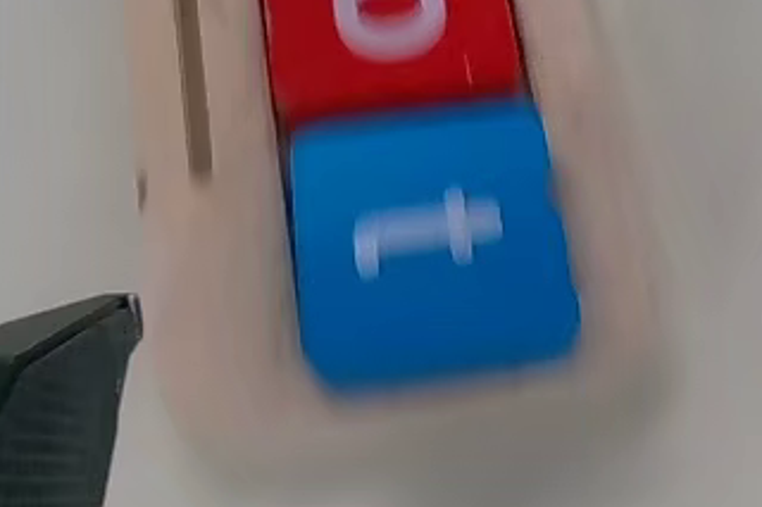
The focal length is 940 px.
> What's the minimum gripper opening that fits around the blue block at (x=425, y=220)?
3.1 cm
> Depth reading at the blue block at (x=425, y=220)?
10.9 cm
